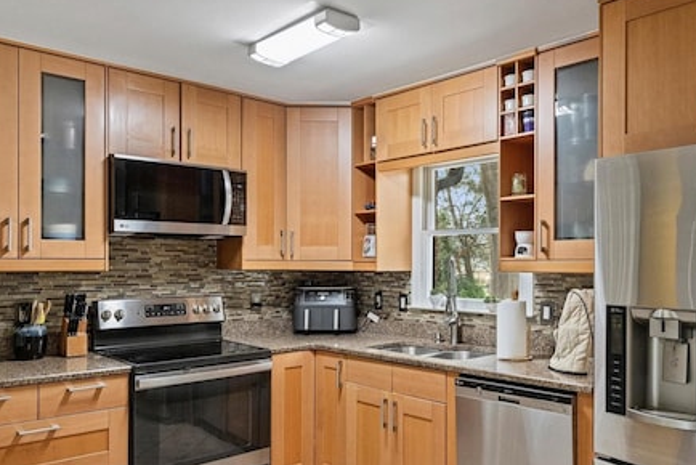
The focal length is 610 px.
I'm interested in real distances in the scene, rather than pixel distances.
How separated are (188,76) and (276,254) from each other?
1.11 meters

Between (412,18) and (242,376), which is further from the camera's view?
(242,376)

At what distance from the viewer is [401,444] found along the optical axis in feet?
9.66

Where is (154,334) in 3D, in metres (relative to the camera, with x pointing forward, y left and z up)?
(3.50, 1.07, -0.57)

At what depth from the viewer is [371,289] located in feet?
13.3

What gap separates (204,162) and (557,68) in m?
1.97

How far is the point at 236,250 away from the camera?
12.1 feet

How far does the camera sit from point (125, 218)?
3.18m

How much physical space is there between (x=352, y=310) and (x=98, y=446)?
5.42 feet

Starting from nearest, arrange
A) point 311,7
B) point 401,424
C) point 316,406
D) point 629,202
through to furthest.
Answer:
point 629,202
point 311,7
point 401,424
point 316,406

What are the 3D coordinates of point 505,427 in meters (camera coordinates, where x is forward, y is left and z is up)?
(2.44, -0.66, -0.81)

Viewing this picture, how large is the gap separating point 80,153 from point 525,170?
2.19 m

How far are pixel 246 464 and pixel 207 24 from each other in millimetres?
2139

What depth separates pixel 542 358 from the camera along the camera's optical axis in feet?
9.32

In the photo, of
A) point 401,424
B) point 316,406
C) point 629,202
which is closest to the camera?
point 629,202

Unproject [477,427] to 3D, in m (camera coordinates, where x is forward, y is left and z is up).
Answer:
(2.56, -0.56, -0.84)

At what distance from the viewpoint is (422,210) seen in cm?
382

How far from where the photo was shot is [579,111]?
2592 millimetres

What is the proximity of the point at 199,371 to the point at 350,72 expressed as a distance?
1.69 meters

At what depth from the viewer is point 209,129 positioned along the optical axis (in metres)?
3.58

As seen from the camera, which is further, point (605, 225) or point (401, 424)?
point (401, 424)

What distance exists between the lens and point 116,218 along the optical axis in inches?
125

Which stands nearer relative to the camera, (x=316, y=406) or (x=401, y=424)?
(x=401, y=424)
